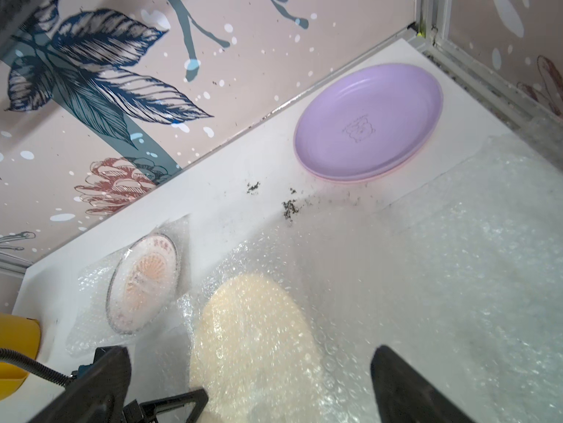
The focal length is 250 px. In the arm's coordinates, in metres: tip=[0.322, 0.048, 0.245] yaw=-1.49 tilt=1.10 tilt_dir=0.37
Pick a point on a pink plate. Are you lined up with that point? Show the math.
Pink plate: pixel (356, 175)
Where the gripper would land if lowered vertically: (355, 378)
Error right in the picture ~ 0.052 m
Error up in the picture ~ 0.211 m
Picture right, in the arm's axes = (cos(yaw), sin(yaw)) = (cos(-1.49), sin(-1.49)) = (0.081, -0.997)
Picture up, in the arm's axes = (-sin(yaw), cos(yaw)) = (0.997, 0.081)
Move = error right * picture right + error up * picture up = 0.052 * (0.081, -0.997) + 0.211 * (0.997, 0.081) = (0.215, -0.035) m
New position = tip + move = (0.322, 0.048) + (0.215, -0.035) = (0.537, 0.013) m
Length of the move = sqrt(0.215**2 + (-0.035)**2) = 0.218 m
Lined up (within 0.02 m)? 0.218 >= 0.02, so no
